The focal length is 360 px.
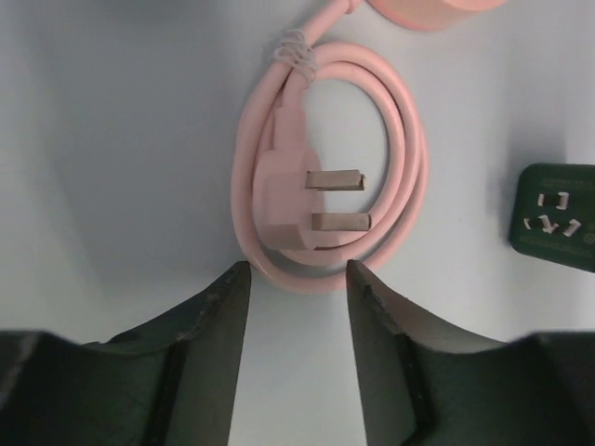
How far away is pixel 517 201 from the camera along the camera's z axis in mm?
221

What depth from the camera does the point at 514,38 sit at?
194mm

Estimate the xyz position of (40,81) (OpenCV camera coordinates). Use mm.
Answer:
(-78, -43, 108)

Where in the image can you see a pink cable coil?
[416, 177]

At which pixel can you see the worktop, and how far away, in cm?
(121,139), 12.0 cm

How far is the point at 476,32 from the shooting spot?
0.181 m

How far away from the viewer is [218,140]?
0.442ft

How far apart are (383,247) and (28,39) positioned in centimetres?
15.3

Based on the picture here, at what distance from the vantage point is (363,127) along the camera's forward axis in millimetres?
162

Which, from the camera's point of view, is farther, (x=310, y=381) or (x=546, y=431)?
(x=310, y=381)

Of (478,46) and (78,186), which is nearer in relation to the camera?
(78,186)

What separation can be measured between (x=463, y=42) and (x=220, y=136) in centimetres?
13.2

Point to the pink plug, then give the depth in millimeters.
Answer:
(283, 200), 122 millimeters

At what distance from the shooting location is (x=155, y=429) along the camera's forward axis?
62 mm

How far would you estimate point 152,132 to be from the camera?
12.4 centimetres

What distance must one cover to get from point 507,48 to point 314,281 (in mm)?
162

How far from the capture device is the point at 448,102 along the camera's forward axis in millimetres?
182

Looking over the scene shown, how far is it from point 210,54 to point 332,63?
0.048 metres

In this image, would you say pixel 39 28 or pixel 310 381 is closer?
pixel 39 28

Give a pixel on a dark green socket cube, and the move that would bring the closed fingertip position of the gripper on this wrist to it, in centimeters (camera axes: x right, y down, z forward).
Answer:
(555, 216), offset (14.6, -2.3, 5.5)

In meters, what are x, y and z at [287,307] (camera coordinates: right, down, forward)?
(-0.006, 0.036, 0.162)
